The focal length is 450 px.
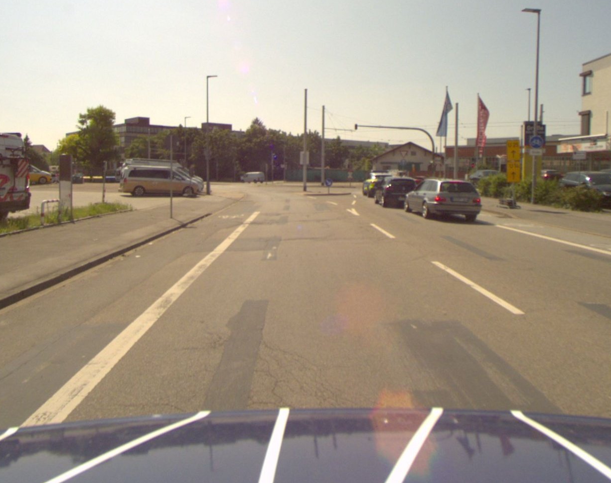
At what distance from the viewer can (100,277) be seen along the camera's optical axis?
7.87 meters

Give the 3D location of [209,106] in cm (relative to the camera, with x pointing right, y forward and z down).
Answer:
(-751, 3345, -1045)

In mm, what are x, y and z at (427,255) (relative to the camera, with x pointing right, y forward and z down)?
(2443, 9399, 234)

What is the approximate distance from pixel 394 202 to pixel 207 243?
1098 cm

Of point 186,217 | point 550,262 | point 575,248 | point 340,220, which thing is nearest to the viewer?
point 550,262

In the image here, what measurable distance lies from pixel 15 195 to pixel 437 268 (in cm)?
1114

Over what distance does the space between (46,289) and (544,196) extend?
20838 millimetres

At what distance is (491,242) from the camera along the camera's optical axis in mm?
11475

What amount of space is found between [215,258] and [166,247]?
2.28 metres

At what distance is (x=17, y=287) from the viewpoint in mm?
6592

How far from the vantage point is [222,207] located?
24.0 m

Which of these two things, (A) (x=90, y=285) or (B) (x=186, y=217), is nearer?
(A) (x=90, y=285)

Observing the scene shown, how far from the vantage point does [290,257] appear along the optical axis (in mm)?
9283

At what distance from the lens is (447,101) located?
112 ft

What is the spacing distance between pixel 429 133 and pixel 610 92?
15230 mm

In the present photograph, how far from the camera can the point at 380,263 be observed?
861cm

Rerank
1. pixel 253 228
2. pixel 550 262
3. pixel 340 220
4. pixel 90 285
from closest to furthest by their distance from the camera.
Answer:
pixel 90 285 < pixel 550 262 < pixel 253 228 < pixel 340 220

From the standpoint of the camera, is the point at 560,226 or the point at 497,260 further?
the point at 560,226

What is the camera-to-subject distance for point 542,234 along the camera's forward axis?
1368 cm

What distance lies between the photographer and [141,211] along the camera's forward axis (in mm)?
19348

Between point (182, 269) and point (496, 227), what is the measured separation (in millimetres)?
10921

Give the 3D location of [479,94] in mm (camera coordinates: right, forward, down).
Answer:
(14836, 38261, -12731)

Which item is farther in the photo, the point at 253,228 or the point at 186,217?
the point at 186,217
